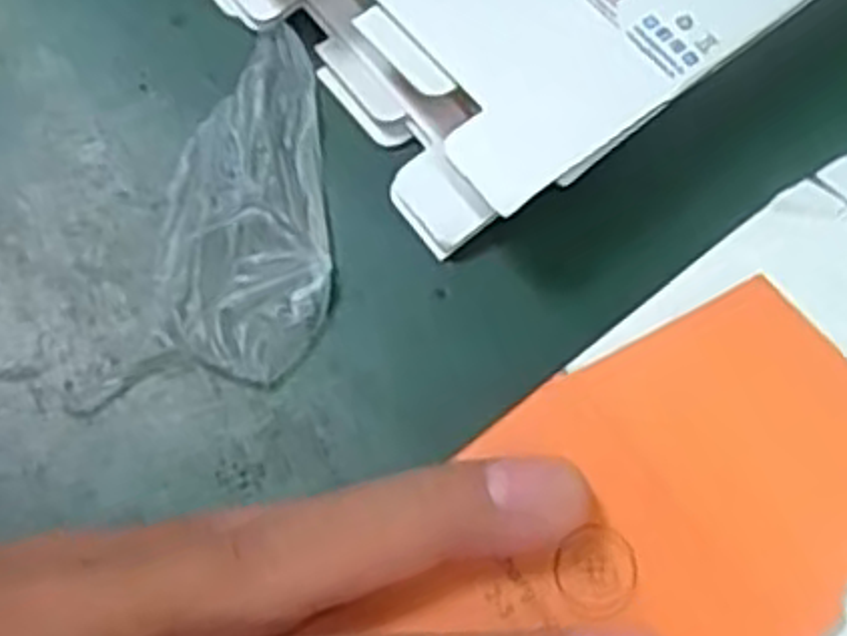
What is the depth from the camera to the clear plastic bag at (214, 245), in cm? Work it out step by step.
Edges: (278, 25), (107, 407)
Real size across the view ≈ 8.9 cm
Size in pixels = sqrt((278 - 107)^2 + (407 - 25)^2) = 419 px
Focal length ≈ 1130 px
Depth = focal length * real size / size in pixels = 1130 * 8.9 / 419 = 24.0 cm
